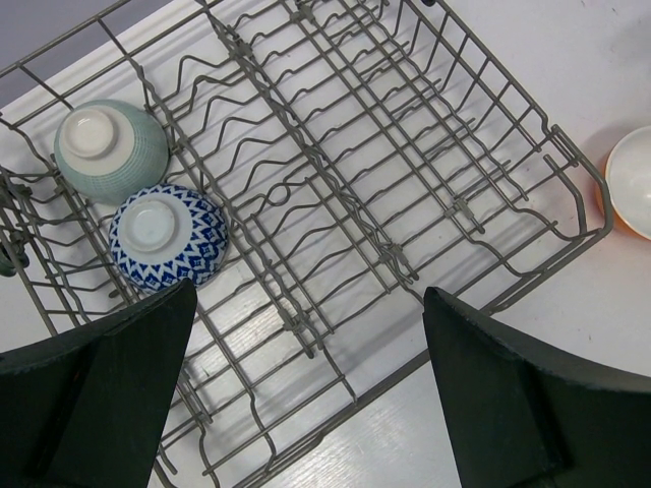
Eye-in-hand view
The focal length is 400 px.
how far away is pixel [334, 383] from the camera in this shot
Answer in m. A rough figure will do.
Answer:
Around 0.36 meters.
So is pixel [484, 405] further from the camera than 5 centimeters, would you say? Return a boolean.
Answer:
True
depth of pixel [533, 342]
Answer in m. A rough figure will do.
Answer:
Around 0.09 meters.
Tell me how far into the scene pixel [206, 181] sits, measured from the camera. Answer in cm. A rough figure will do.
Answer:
Around 43 centimeters.
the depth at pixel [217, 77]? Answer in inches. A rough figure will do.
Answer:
Around 18 inches.
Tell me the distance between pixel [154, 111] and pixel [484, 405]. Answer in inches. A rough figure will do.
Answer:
Around 18 inches.
